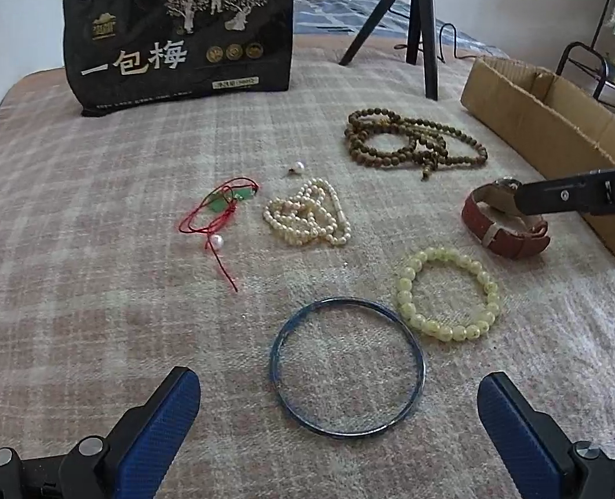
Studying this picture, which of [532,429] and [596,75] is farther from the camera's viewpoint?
[596,75]

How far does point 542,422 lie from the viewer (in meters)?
0.069

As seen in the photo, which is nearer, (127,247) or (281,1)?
(127,247)

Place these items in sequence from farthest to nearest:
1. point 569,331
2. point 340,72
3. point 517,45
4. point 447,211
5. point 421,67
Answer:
point 517,45, point 421,67, point 340,72, point 447,211, point 569,331

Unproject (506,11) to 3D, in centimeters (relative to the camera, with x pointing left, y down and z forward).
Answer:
(-105.9, -135.6, 142.0)

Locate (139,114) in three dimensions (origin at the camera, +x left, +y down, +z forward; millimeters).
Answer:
(167, -135, 308)

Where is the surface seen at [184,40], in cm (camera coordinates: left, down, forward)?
(12.4, -20.7, 29.5)

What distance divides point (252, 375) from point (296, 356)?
2.2 centimetres

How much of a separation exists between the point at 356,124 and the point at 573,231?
19.9cm

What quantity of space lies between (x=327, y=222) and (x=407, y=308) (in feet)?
0.239

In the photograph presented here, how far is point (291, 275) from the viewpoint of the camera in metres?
0.186

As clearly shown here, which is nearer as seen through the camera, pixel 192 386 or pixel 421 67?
pixel 192 386

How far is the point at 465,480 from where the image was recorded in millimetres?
117

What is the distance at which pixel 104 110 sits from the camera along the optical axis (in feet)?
1.040

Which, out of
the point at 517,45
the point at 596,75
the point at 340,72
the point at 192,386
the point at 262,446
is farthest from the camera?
the point at 517,45

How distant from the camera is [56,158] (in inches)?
10.09

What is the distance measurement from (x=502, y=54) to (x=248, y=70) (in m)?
0.717

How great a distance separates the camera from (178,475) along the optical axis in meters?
0.117

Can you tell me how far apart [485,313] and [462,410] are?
55 mm

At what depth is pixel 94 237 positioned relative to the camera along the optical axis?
0.197 m

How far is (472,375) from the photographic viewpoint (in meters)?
0.150

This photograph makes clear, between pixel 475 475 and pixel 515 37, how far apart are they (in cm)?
225.4

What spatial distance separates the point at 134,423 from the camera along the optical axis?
75 mm
